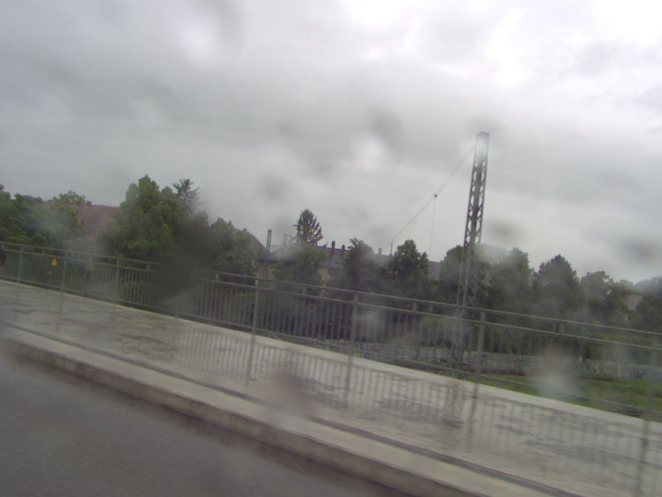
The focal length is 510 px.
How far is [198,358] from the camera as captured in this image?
7332mm

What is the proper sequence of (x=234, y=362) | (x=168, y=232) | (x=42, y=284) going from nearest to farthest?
(x=234, y=362), (x=42, y=284), (x=168, y=232)

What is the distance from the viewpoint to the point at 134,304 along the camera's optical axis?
12.9 meters

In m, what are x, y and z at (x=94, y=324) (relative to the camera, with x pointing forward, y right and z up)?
(9.49, -4.43, -1.38)

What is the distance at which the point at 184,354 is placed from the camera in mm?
7585

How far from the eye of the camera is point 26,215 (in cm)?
5625

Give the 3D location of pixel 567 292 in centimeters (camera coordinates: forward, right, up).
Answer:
(7693, 3621, -652)

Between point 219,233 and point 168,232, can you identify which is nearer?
point 168,232

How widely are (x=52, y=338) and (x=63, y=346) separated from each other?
0.79 m

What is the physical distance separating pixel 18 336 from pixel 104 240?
65.3 meters

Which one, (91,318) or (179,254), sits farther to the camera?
(179,254)

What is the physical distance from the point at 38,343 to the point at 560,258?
272 feet

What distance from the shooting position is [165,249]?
6902 centimetres

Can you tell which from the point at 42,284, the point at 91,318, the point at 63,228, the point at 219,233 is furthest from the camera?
the point at 219,233

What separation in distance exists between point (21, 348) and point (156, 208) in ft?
215

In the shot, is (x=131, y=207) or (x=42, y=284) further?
(x=131, y=207)

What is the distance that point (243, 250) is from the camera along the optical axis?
76.0 meters

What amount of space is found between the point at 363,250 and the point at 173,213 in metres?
27.1

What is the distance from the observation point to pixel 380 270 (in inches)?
2630

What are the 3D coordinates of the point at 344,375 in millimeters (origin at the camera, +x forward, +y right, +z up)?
(7682, 215, -1871)

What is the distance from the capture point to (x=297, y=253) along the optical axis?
76.8 m

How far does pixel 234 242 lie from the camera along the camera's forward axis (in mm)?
75896

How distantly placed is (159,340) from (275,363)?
2.27 m
